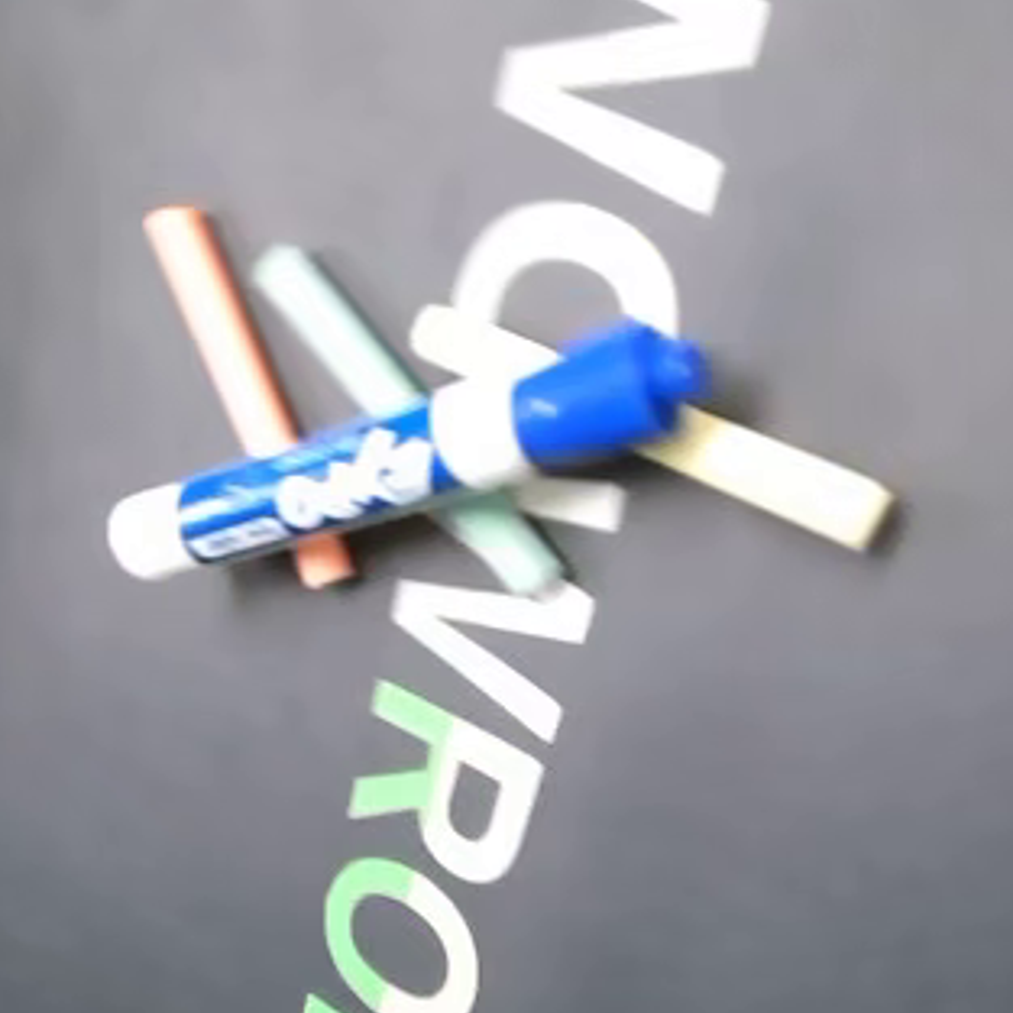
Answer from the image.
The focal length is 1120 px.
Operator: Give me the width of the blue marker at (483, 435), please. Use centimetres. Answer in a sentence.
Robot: The estimated width of the blue marker at (483, 435) is 1.6cm.
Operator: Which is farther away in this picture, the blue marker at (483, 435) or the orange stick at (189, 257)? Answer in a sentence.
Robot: Of the blue marker at (483, 435) and the orange stick at (189, 257), the one farther from the camera is the orange stick.
